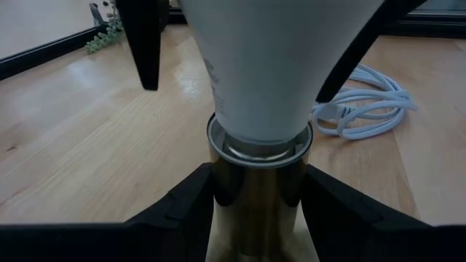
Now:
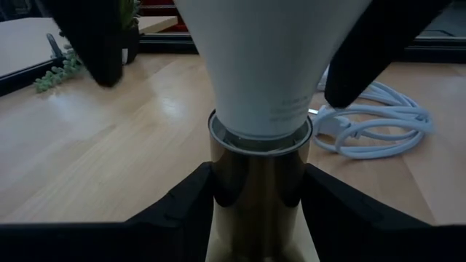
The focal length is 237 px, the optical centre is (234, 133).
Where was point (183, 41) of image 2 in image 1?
hidden
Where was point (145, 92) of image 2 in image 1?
[177, 57]
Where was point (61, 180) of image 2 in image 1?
[122, 115]
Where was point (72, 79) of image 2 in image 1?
[113, 44]
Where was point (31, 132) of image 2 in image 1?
[91, 83]
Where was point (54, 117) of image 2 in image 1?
[106, 73]
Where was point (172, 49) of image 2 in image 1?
hidden
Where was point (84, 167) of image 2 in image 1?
[137, 107]
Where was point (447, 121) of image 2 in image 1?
[433, 88]
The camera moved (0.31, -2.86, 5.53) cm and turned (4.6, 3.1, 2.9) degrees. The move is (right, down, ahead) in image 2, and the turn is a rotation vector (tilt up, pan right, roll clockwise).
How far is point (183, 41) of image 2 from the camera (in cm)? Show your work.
Match in image 1: hidden, so can't triangulate
Depth by eye: about 44.9 cm
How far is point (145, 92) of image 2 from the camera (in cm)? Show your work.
Match in image 1: (177, 57)
Lens distortion: small
Without the rotation = (177, 57) rotated by (-4.6, -3.1, -2.9) degrees = (161, 80)
Disparity in x = 161 - 145 = 16 px
Pixels from centre = 161 - 234 = -73 px
Depth = (focal length * move right - pixels from centre * move ahead) / disparity = (237 * 0.31 - (-73) * 5.53) / 16 = (73.47 - (-403.69)) / 16 = 477.16 / 16 = 29.8 cm
